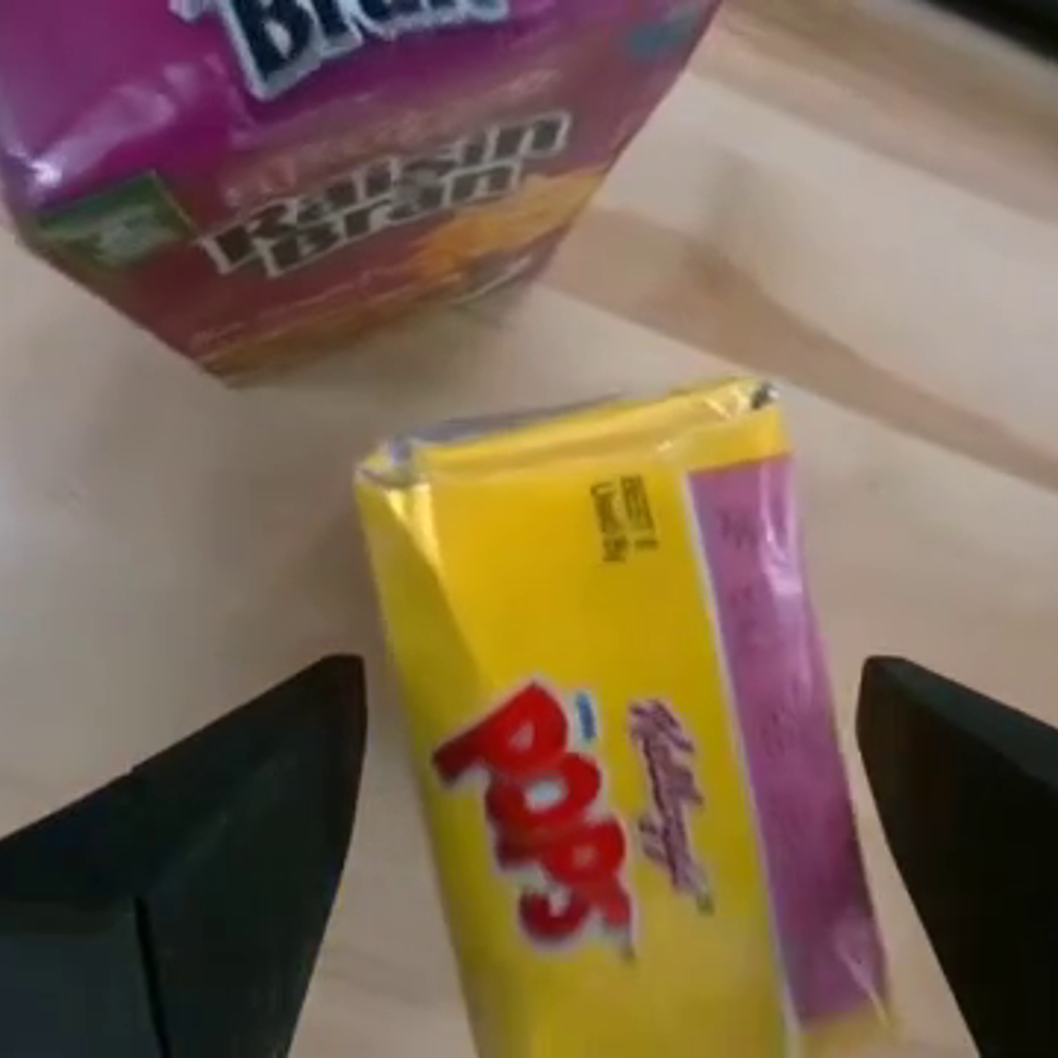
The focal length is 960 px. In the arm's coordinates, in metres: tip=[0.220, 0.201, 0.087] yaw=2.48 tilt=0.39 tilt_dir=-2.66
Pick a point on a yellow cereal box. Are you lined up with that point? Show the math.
Yellow cereal box: at (606, 706)
Going straight down, the gripper lands at: (626, 703)
Gap right in the picture ≈ -0.007 m
Gap up in the picture ≈ 0.004 m
Picture right, in the arm's axes = (cos(yaw), sin(yaw)) = (cos(2.48), sin(2.48)) = (-0.789, 0.614)
Picture up, in the arm's axes = (-sin(yaw), cos(yaw)) = (-0.614, -0.789)
Move = gap right · picture right + gap up · picture up = -0.007 · (-0.789, 0.614) + 0.004 · (-0.614, -0.789) = (0.003, -0.007) m
Target = tip + move = (0.220, 0.201) + (0.003, -0.007) = (0.223, 0.194) m
Distance to move = √(0.003² + (-0.007)²) = 0.008 m
Lined up (within 0.02 m)? 0.008 < 0.02, so yes
